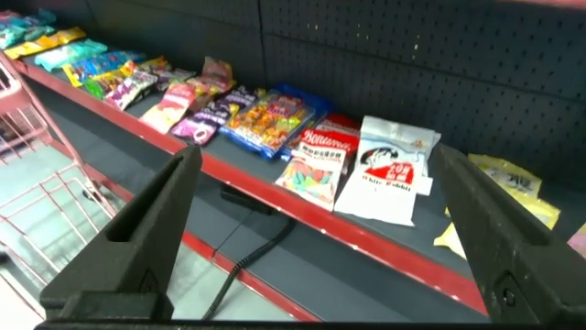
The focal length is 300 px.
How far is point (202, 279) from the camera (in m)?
1.002
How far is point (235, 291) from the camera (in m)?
0.960
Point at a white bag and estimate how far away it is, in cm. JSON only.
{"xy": [389, 170], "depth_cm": 56.8}
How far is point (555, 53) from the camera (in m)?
0.482
